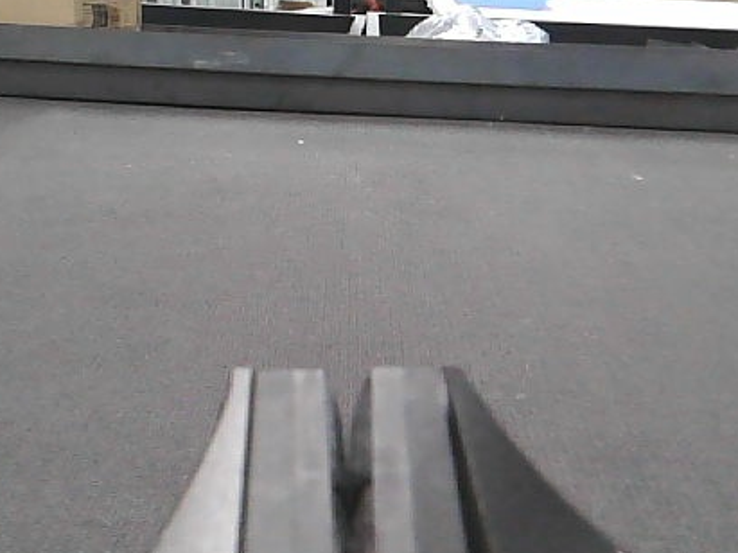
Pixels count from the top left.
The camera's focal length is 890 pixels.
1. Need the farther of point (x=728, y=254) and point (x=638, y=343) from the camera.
Point (x=728, y=254)
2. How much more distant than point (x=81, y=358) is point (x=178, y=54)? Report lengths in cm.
43.7 cm
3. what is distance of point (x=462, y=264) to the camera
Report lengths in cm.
58.8 cm
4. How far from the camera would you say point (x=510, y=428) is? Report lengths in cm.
42.1 cm
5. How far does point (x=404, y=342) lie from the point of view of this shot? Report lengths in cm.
49.0 cm
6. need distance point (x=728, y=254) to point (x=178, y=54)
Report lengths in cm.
56.1 cm
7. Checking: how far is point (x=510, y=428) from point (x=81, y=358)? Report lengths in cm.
21.7 cm
